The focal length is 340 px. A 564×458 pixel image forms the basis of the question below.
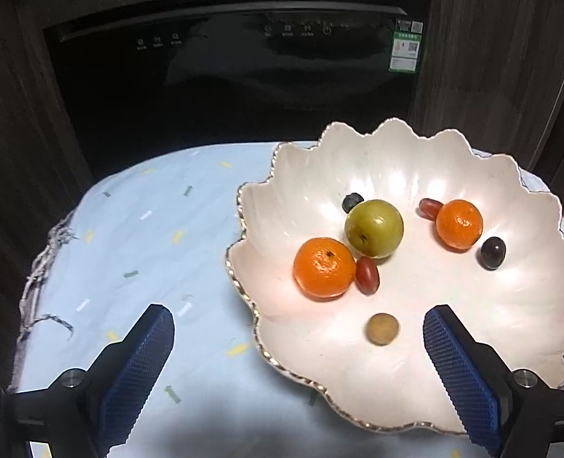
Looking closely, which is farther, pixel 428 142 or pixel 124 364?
pixel 428 142

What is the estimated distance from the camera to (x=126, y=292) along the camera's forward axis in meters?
0.268

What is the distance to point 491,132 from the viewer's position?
53.7cm

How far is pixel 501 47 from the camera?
0.410m

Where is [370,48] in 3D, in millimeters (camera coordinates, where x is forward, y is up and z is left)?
(436, 259, -126)

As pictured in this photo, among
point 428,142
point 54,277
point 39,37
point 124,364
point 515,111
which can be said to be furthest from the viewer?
point 515,111

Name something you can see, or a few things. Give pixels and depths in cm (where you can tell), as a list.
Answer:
- small brown fruit [382, 329]: 22.6 cm
- red grape [368, 276]: 25.4 cm
- small table [169, 237]: 31.0 cm
- blueberry [350, 202]
- green round fruit [373, 227]: 24.3 cm
- white scalloped plate [498, 309]: 23.8 cm

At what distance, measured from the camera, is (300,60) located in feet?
1.489

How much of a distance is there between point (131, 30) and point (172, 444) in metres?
0.498

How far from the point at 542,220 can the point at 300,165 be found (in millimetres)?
227

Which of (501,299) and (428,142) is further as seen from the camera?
(428,142)

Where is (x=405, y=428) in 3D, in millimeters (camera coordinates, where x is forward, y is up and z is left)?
(143, -100, -60)

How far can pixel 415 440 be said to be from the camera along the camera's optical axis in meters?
0.185

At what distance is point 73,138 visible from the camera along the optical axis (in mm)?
531

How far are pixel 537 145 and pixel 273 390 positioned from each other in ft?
2.247

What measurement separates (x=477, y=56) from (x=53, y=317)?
642 mm

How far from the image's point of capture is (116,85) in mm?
467

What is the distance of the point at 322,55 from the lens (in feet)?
1.470
